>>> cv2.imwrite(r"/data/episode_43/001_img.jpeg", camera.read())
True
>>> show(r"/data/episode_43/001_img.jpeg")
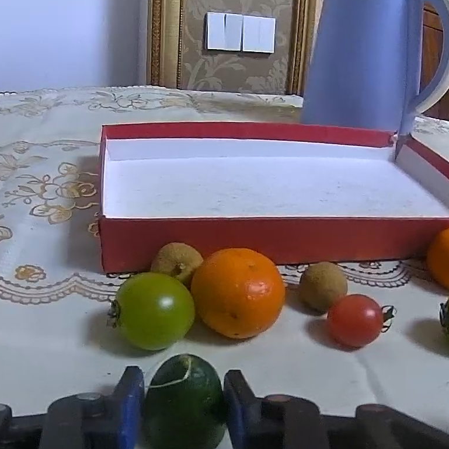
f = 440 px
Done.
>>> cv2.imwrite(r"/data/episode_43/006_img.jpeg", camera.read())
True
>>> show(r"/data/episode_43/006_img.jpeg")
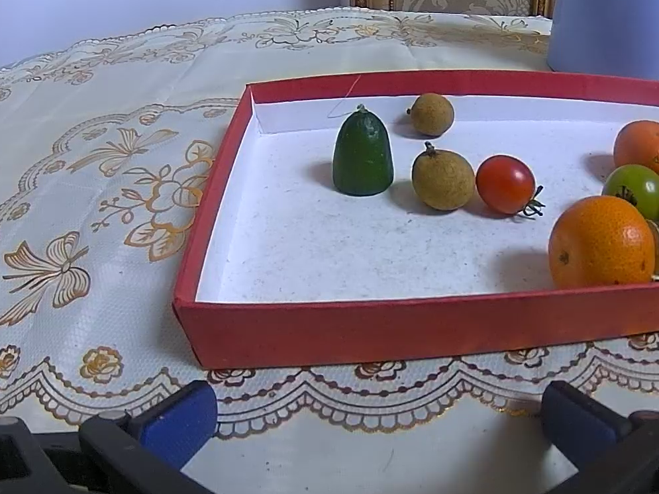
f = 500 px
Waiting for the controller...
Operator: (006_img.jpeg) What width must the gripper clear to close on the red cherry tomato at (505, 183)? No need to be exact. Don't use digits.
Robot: One inch
